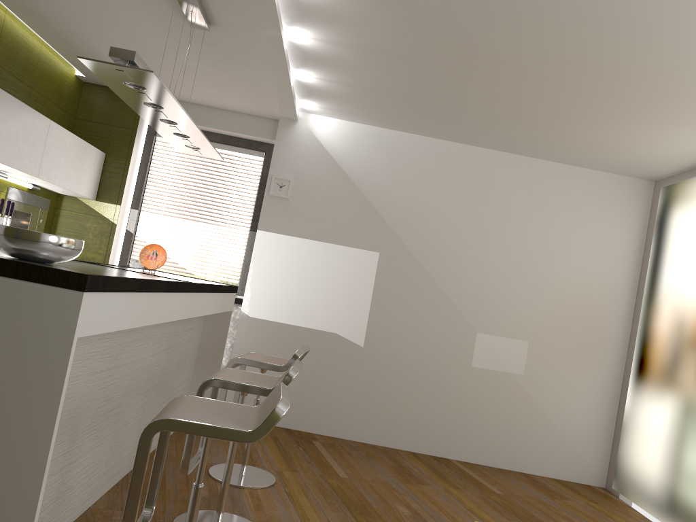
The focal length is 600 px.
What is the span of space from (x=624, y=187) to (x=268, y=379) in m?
3.97

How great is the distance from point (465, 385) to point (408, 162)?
6.66ft

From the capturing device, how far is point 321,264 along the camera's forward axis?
5300mm

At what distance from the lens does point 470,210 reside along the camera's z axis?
17.6ft

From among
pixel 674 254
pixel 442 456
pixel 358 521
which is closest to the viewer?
pixel 358 521

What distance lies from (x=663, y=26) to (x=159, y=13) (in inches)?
109

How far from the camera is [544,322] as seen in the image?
533 centimetres

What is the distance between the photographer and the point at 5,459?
70.3 inches

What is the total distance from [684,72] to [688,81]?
131 mm

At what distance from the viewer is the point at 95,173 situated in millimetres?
5260

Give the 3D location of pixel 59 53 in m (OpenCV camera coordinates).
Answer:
(-2.27, -1.63, 4.74)

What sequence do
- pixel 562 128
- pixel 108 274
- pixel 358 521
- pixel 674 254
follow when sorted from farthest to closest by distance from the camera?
1. pixel 674 254
2. pixel 562 128
3. pixel 358 521
4. pixel 108 274

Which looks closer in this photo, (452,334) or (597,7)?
(597,7)

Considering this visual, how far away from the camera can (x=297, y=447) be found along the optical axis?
466 cm

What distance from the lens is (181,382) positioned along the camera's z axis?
14.3 feet

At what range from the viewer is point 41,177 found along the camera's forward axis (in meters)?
4.37

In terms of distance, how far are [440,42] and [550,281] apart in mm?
2682

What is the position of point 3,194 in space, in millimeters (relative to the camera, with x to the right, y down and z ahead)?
(-2580, -502, 4518)

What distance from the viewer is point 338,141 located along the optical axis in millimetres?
5364

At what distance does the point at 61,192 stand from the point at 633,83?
14.7 ft

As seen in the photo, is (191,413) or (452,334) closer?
(191,413)

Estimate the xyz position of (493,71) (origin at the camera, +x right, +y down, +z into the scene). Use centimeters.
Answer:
(90, -117, 373)

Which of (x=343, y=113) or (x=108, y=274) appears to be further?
(x=343, y=113)
